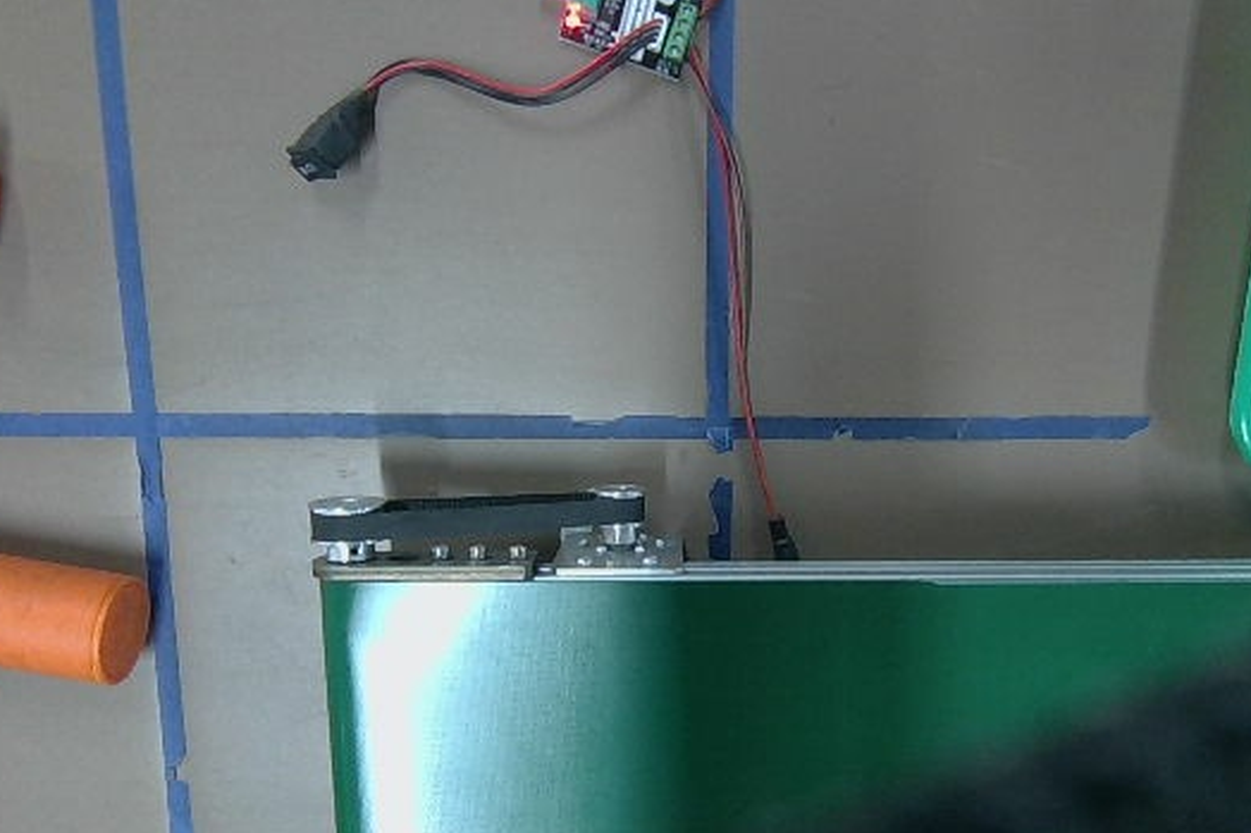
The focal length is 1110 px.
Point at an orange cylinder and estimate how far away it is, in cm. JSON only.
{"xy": [3, 609], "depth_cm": 43.5}
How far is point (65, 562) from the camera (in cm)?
47.4
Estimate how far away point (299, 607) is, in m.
0.480
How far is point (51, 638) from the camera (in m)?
0.436
